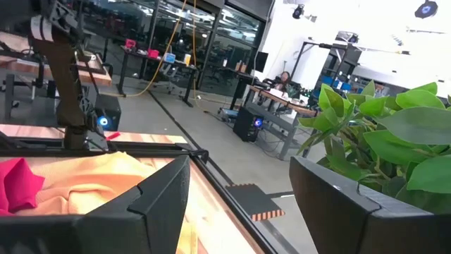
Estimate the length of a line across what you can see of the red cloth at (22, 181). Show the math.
Real size ≈ 9.3 cm
Edges: (22, 158), (22, 209)
Size in the image = 209 - 158 = 51 px
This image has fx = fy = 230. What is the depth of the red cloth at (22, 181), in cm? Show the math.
Distance from the camera = focal length · real size / size in the image = 230 · 9.3 / 51 = 41.9 cm
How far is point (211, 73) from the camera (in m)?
5.546
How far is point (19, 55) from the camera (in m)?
1.371
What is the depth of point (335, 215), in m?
0.073
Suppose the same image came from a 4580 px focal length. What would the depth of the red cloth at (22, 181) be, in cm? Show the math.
Distance from the camera = focal length · real size / size in the image = 4580 · 9.3 / 51 = 835.2 cm
